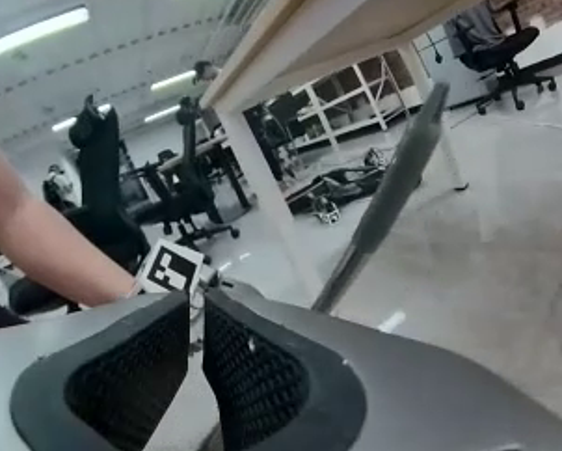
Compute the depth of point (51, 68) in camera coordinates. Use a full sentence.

Seen from the camera, point (51, 68) lies at a depth of 2.5 meters.

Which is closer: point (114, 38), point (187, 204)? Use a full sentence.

Measured from the camera, the closer of point (114, 38) and point (187, 204) is point (187, 204).

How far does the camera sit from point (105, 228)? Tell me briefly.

The depth at point (105, 228) is 0.9 meters.

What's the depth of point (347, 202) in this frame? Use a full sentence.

From the viewpoint of this photo, point (347, 202) is 1.7 meters away.

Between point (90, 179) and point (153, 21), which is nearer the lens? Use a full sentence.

Comparing point (153, 21) and point (90, 179), the smaller distance from the camera belongs to point (90, 179).

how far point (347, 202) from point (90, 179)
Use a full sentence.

In the real scene, point (347, 202) and point (90, 179) are separated by 1.4 meters, point to point.

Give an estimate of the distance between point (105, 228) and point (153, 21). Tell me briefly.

As the crow flies, point (105, 228) to point (153, 21) is 3.6 meters.

